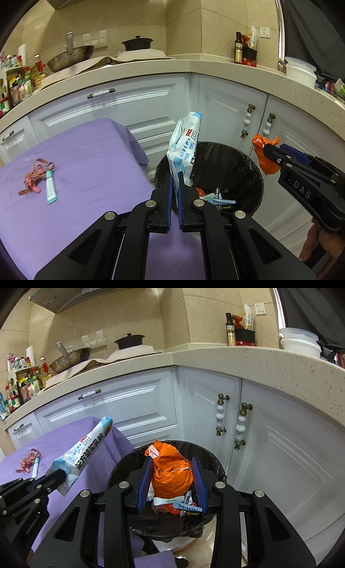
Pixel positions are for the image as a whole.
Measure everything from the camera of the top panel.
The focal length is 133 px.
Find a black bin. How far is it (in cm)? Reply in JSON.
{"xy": [247, 163], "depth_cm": 33.5}
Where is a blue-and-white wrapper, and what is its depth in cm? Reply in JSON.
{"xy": [186, 148], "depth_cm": 14.3}
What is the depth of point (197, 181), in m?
0.43
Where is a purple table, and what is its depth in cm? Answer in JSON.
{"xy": [86, 163], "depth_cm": 22.3}
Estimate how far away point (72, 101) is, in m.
0.40
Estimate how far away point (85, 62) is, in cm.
41.6
